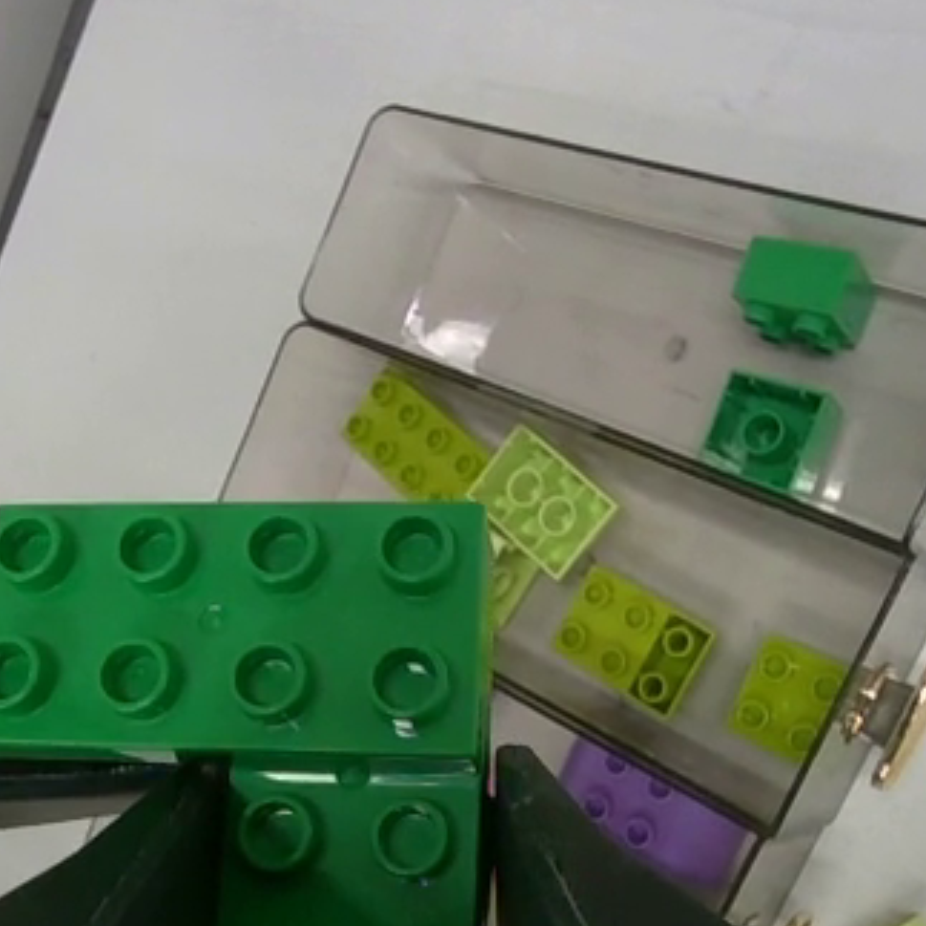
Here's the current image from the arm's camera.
Query: What's the grasp width for the yellow-green lego at (399,431), in centimeters?
Result: about 3.2cm
Query: Next, the distance between the yellow-green lego at (399,431) and the purple rounded brick at (660,821). In centimeters, please.
Result: about 16.6cm
Query: Find the distance between the yellow-green lego at (399,431) and the camera. In centimeters, please.
Result: about 40.9cm
Query: What distance is the purple rounded brick from the camera at, in centimeters?
Result: about 34.1cm
